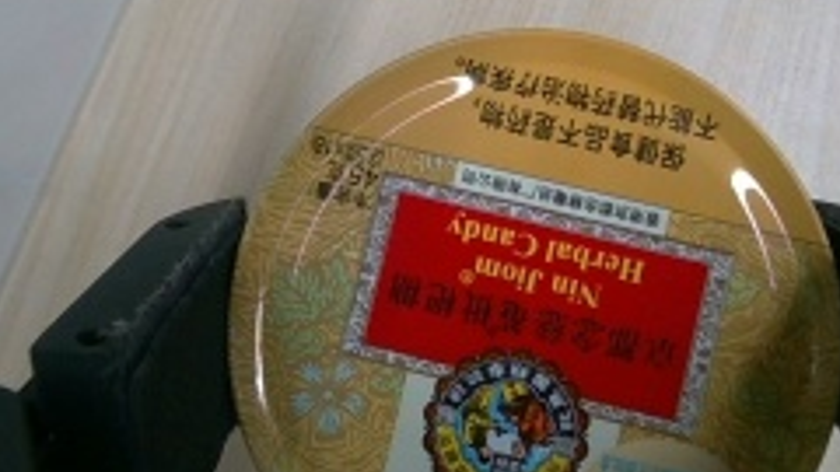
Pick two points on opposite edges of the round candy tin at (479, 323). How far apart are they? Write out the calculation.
Physical size ≈ 6.5 cm
Endpoints: (232, 323), (838, 323)
Size in the image = 838 − 232 = 606 px
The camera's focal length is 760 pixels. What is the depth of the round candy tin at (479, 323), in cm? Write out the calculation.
Distance from the camera = focal length × physical size ÷ size in the image = 760 × 6.5 ÷ 606 = 8.2 cm
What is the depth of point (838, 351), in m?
0.081
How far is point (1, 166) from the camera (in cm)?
15.8
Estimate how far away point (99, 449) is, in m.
0.066
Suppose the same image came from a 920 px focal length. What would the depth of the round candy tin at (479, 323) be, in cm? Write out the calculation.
Distance from the camera = focal length × physical size ÷ size in the image = 920 × 6.5 ÷ 606 = 9.9 cm
